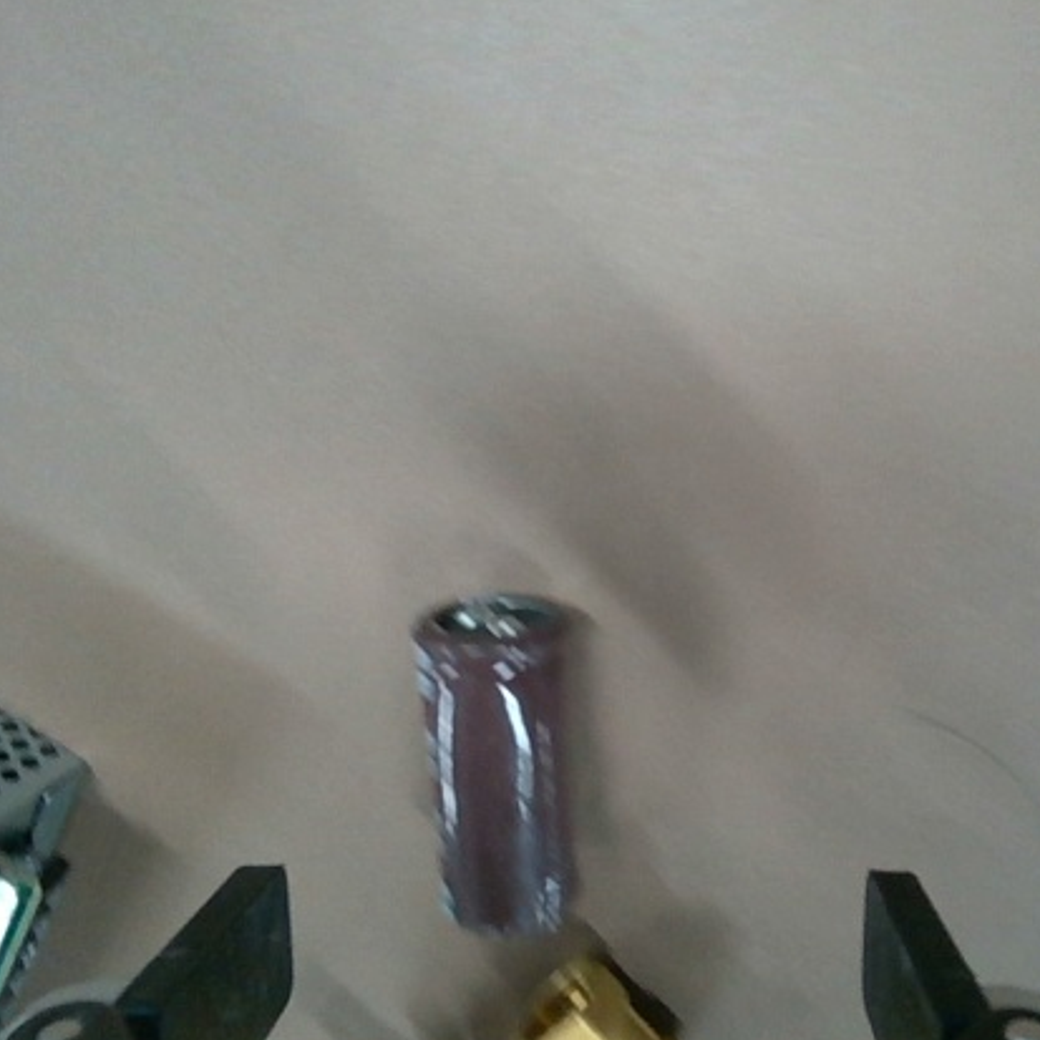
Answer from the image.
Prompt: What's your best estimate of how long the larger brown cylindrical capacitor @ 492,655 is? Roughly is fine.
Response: 6 cm.

